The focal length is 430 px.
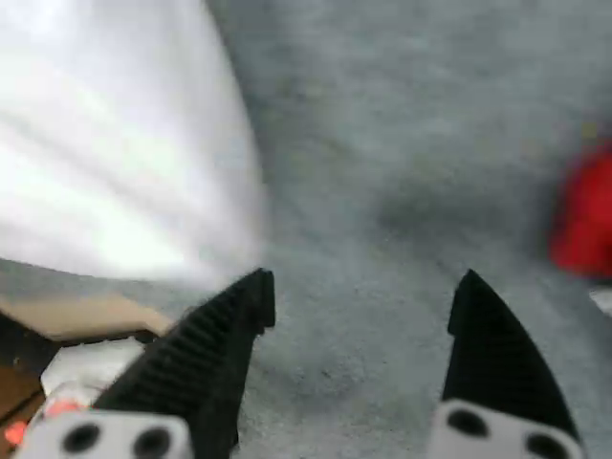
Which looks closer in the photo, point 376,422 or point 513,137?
point 513,137

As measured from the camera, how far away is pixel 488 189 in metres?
0.134

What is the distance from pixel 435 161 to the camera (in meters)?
0.131

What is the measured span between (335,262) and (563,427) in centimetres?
9.3

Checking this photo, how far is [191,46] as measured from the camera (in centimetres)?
12.1

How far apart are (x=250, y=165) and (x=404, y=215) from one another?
0.175 feet

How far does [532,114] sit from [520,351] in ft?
0.212

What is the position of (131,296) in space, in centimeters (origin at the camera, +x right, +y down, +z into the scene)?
(-7.2, 3.1, 18.7)

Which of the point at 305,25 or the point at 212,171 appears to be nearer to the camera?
the point at 305,25

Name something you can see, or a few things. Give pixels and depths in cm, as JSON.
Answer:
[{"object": "white shirt", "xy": [115, 153], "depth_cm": 14.5}, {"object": "red shirt", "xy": [586, 216], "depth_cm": 11.6}]

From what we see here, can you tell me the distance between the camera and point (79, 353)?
0.207 meters

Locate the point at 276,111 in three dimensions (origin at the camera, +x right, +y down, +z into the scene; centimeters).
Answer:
(-0.7, -3.4, 12.9)

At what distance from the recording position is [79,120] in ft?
0.459

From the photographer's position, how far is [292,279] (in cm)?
16.8

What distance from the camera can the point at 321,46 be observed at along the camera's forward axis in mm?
117

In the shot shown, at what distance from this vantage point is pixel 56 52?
5.02 inches

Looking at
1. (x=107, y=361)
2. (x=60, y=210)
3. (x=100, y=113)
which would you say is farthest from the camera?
(x=107, y=361)

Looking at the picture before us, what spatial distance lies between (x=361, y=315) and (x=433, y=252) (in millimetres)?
41
